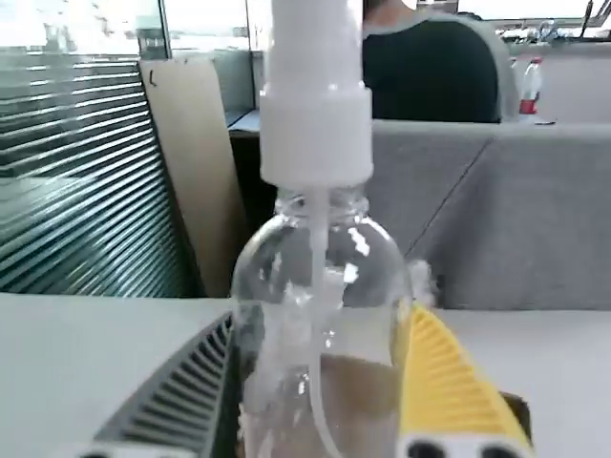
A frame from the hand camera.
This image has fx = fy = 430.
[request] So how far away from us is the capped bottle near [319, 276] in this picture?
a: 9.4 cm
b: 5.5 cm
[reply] a
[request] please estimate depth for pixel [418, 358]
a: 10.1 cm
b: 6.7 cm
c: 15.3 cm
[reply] a
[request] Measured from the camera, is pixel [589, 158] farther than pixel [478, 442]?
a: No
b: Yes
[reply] b
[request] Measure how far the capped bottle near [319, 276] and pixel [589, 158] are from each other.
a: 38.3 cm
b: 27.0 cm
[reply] a
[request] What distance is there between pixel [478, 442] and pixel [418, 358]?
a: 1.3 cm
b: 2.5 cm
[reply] b
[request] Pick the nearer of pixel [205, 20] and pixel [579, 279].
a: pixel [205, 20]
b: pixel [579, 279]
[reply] b
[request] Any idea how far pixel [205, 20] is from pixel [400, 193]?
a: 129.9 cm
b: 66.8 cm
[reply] a
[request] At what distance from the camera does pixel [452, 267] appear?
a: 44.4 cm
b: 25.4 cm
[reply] a
